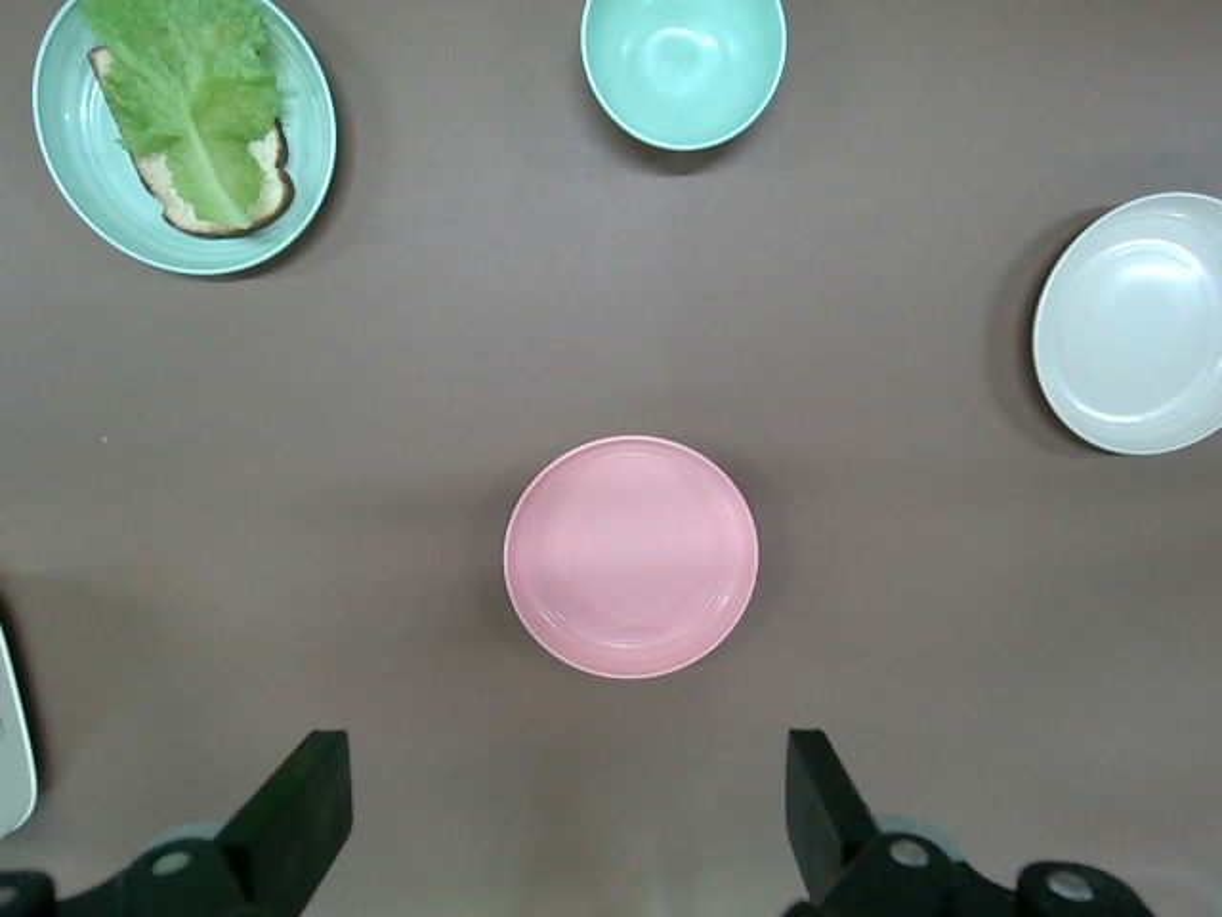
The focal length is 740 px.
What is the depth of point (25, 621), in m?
0.59
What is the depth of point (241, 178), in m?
0.51
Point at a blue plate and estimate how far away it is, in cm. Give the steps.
Location: (684, 71)
Endpoints: (587, 75), (779, 75)
Size in the image = 779 - 587 = 192 px
Actual size: about 13.2 cm
Distance = focal length * actual size / size in the image = 740 * 13.2 / 192 = 50.9 cm
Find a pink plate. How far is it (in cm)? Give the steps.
Location: (631, 539)
Endpoints: (505, 556), (757, 556)
Size in the image = 757 - 505 = 252 px
Actual size: about 19.6 cm
Distance = focal length * actual size / size in the image = 740 * 19.6 / 252 = 57.6 cm
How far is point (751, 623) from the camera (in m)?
0.61
